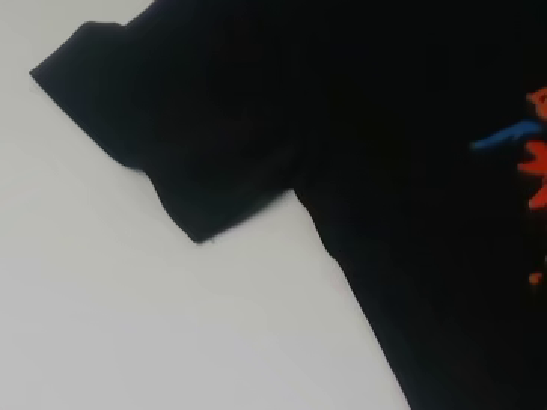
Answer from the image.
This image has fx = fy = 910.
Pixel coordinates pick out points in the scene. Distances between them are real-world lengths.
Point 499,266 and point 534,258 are 2 cm apart.
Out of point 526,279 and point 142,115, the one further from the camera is point 142,115.
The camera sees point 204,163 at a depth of 48 cm.
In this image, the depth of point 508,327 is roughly 42 cm.
